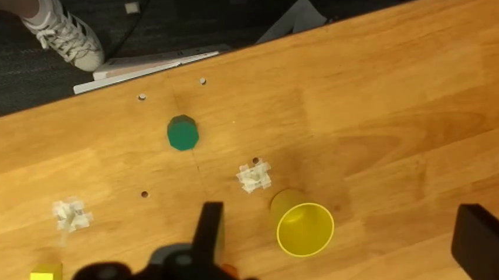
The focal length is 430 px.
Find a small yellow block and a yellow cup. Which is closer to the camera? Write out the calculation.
Small yellow block: pixel (47, 272), depth ≈ 56.8 cm
Yellow cup: pixel (303, 218), depth ≈ 63.7 cm
Comparison: 56.8 < 63.7
Closer to the camera: small yellow block
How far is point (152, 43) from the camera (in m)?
1.23
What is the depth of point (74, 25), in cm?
105.8
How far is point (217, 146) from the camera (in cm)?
58.9
